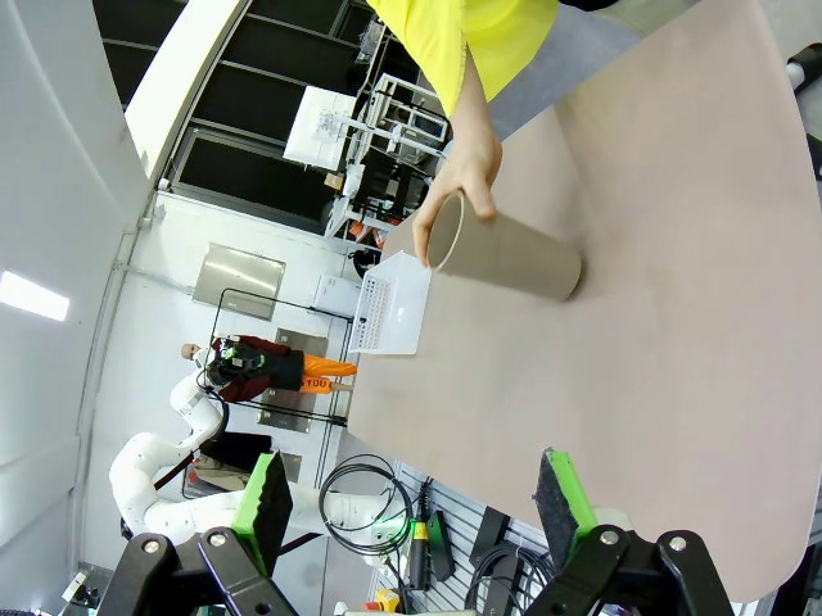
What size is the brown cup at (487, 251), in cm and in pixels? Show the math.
True size ≈ 17.6 cm
Edge pixels: (433, 224), (571, 293)
Size in pixels = sqrt((571 - 433)^2 + (293 - 224)^2) = 154 px
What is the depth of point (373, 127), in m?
3.17
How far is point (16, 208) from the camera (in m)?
1.68
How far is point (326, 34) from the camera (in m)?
4.62
